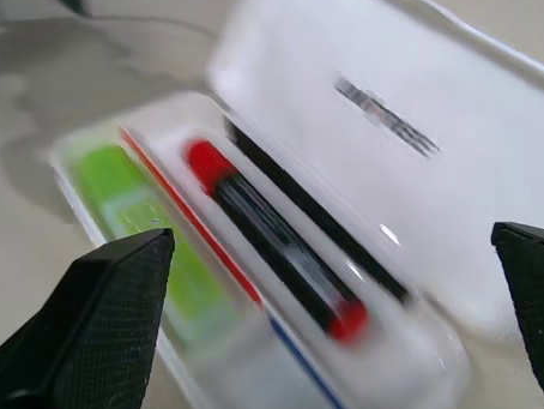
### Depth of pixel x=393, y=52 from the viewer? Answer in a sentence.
Seen from the camera, pixel x=393, y=52 lies at a depth of 21.2cm.

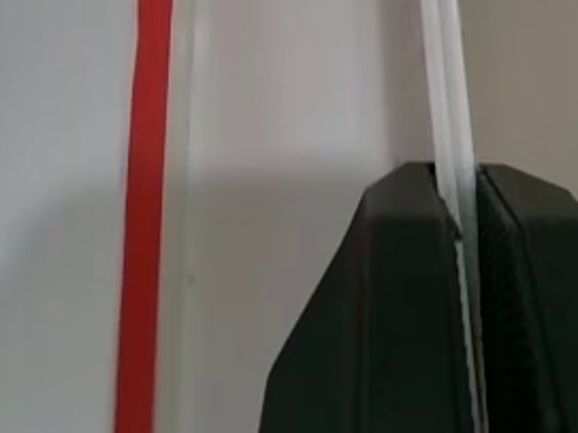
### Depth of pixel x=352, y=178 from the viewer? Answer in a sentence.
Seen from the camera, pixel x=352, y=178 lies at a depth of 11.2cm.

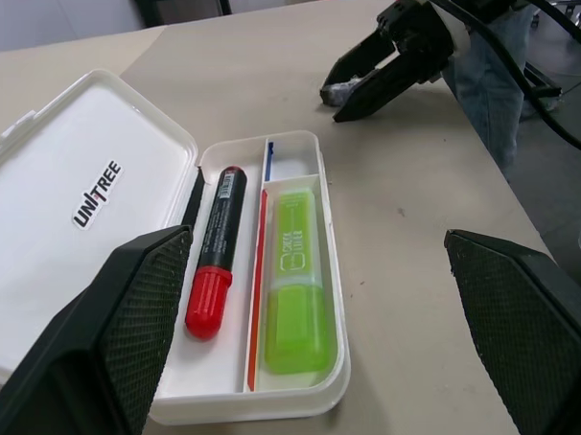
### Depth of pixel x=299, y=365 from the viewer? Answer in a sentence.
Seen from the camera, pixel x=299, y=365 lies at a depth of 15.3cm.

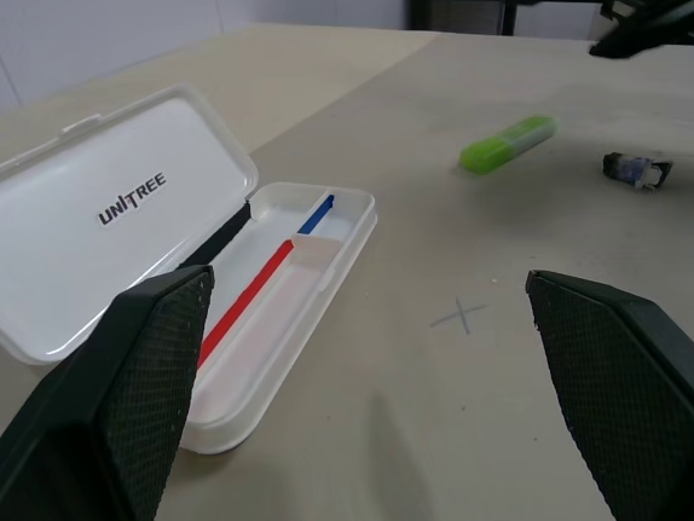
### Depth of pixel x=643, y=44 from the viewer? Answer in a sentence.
Seen from the camera, pixel x=643, y=44 lies at a depth of 27.9cm.

